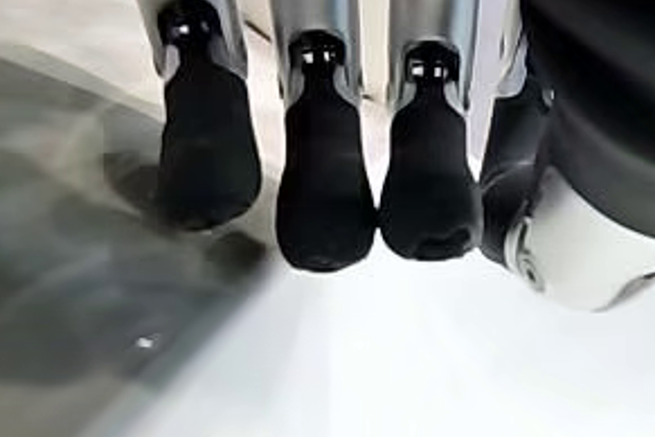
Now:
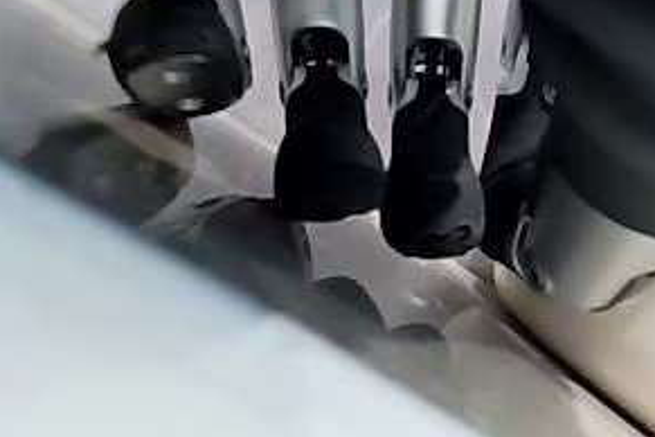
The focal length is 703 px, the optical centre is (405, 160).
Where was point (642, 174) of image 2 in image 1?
on the gripper
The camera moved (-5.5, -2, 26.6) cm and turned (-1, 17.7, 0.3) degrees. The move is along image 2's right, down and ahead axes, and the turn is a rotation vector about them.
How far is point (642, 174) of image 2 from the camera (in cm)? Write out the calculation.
Match in image 1: it moves with the camera, so can't triangulate
Depth by eye ~ 8.5 cm
